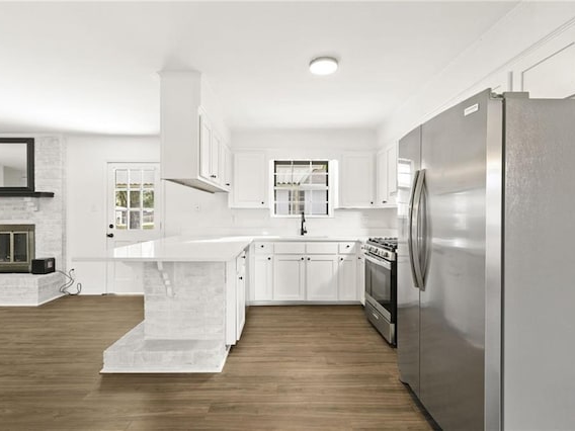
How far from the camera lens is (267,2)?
72.8 inches

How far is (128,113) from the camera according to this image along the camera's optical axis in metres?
3.86

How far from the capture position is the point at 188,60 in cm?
253

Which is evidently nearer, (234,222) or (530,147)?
(530,147)

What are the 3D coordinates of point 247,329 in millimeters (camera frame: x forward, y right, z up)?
(3379, -424, -1202)

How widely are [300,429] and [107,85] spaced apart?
3278mm

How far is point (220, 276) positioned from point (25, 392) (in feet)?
5.01

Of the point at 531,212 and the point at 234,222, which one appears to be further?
the point at 234,222

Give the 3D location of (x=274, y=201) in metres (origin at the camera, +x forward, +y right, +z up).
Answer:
(4.87, -0.20, 0.21)

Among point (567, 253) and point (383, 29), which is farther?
point (383, 29)

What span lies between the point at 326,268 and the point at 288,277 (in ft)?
1.70

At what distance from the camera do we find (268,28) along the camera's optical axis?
2.11 m

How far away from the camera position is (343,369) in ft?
8.29

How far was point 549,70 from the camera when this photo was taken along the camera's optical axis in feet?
5.54

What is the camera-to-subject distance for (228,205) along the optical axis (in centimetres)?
472

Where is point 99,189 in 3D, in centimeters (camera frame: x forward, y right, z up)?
(491, -292, 40)

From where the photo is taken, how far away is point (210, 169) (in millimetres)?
3200

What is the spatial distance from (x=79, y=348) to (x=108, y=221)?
2.46 m

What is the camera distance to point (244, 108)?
3.73 m

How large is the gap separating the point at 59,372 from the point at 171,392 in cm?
101

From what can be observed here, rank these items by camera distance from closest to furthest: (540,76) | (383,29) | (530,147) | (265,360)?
1. (530,147)
2. (540,76)
3. (383,29)
4. (265,360)

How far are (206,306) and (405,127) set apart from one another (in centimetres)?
276

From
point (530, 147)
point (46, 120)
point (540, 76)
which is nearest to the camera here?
point (530, 147)
